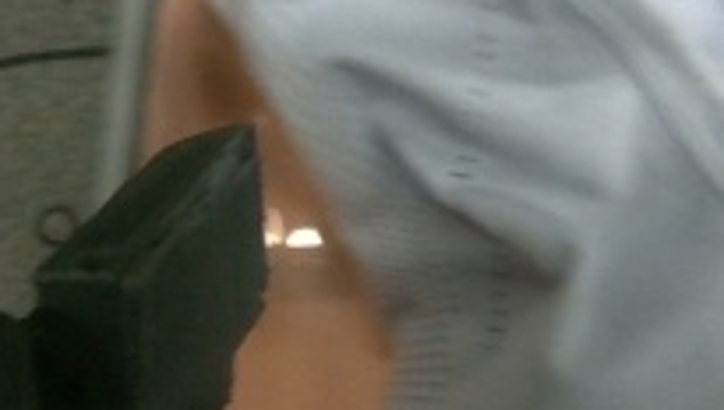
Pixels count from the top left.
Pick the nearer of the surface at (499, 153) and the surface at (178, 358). The surface at (178, 358).
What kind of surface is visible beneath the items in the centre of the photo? It is a smooth, orange-brown surface that reflects a bright light.
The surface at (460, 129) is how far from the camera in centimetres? Roughly 12.8 centimeters.
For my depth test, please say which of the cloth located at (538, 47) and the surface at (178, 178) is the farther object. The cloth located at (538, 47).
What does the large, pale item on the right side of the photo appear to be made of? Woven or knitted fabric.
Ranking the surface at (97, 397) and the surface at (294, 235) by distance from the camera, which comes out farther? The surface at (294, 235).
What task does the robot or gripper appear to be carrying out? It appears to be handling or preparing to grasp a piece of light grey fabric.
